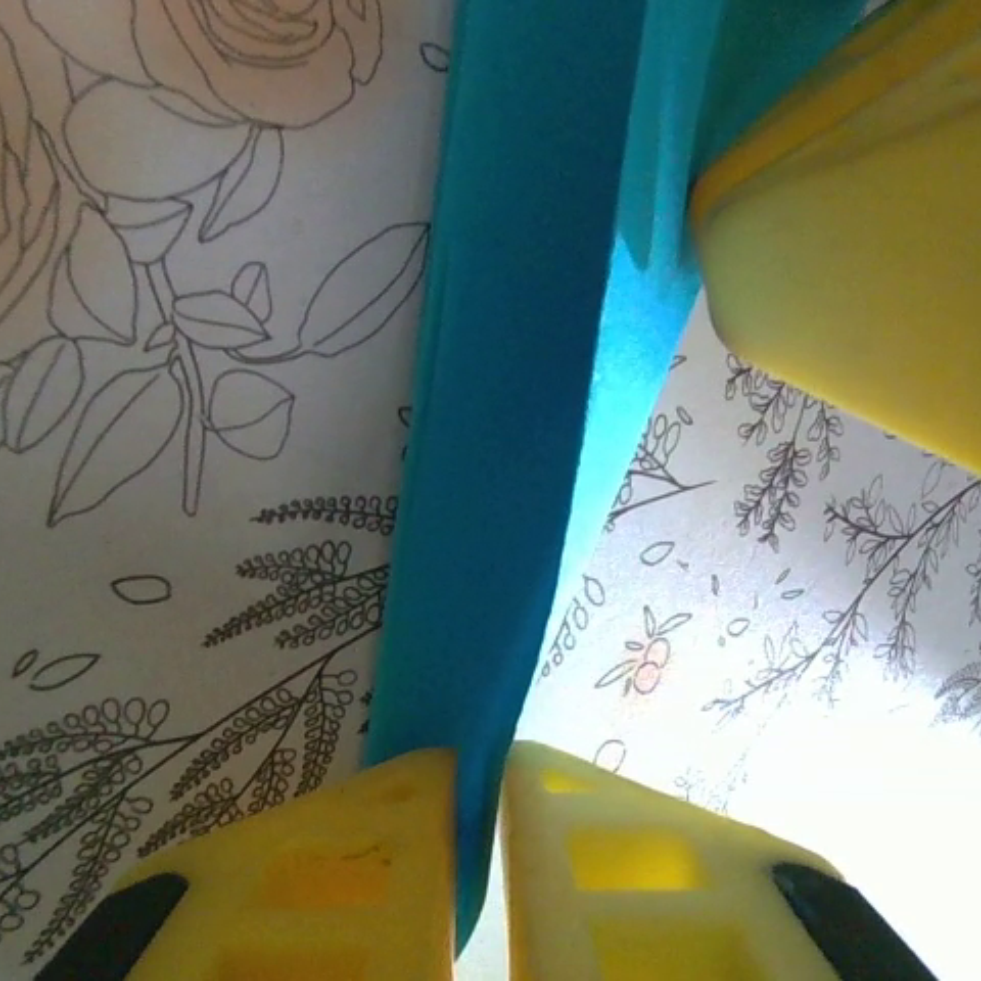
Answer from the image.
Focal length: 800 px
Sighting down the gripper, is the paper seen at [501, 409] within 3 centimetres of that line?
no

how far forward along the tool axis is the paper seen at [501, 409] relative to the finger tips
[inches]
Roughly 0.7 inches ahead of the tips.

